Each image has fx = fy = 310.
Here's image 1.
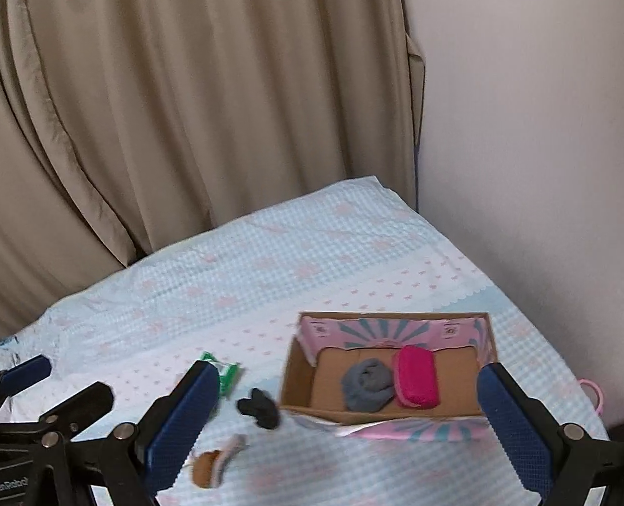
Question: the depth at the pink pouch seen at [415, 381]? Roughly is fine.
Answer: approx. 41 cm

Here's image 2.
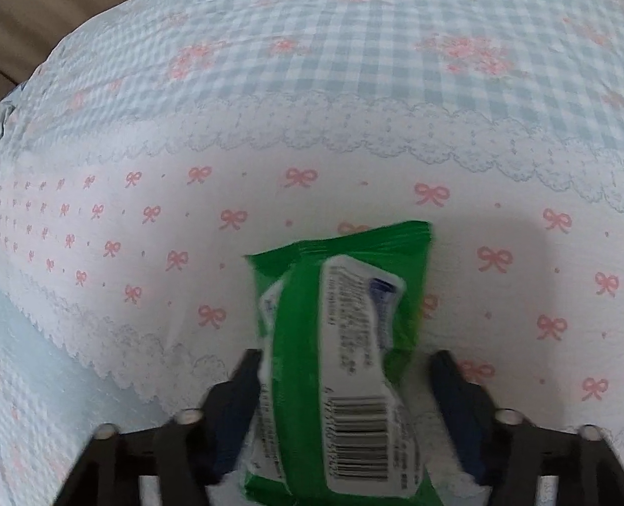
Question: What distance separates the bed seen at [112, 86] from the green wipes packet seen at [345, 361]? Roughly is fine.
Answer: approx. 32 cm

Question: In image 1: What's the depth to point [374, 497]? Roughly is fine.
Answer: approx. 33 cm

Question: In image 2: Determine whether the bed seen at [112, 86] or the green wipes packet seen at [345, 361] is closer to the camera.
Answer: the green wipes packet

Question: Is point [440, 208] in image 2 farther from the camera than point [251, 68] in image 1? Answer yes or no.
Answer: no

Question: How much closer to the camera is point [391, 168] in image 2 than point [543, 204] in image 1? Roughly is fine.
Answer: 37 cm

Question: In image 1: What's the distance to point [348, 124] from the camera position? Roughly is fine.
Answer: approx. 97 cm

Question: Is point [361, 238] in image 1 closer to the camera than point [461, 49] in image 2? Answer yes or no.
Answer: no

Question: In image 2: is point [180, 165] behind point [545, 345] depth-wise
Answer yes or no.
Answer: yes

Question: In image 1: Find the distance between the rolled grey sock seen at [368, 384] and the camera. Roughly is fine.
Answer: approx. 42 cm

